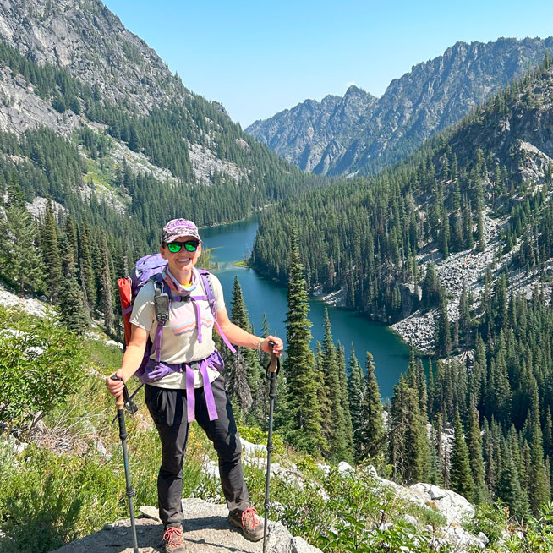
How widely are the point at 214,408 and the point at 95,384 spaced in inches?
236

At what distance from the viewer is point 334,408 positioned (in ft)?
152

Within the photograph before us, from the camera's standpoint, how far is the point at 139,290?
463 centimetres

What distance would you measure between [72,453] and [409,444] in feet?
158

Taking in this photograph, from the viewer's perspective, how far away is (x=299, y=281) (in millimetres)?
33770

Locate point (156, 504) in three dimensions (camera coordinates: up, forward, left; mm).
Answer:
(-3364, 6281, 1778)

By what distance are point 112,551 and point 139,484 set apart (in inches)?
67.4

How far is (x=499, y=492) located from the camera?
51691 mm

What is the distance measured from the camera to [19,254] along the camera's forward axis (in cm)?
4673

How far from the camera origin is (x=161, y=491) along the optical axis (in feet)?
16.4

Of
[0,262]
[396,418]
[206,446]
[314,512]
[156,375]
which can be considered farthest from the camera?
[396,418]

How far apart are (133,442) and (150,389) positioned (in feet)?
13.9

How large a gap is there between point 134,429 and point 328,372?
40.7m

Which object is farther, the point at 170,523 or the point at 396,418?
the point at 396,418

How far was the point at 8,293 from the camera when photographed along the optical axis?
39022mm

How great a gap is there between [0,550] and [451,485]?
5130 centimetres

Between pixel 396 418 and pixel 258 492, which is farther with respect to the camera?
pixel 396 418

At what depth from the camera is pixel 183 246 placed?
4.68 meters

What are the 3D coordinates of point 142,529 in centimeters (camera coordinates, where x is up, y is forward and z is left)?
(-317, 531, 168)

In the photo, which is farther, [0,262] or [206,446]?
[0,262]

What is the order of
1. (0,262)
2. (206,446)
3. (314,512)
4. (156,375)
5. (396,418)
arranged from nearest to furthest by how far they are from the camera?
(156,375) < (314,512) < (206,446) < (0,262) < (396,418)

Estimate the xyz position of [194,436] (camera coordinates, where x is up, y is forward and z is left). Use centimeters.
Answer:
(-365, 974, 186)

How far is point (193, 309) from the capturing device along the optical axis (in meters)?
4.78
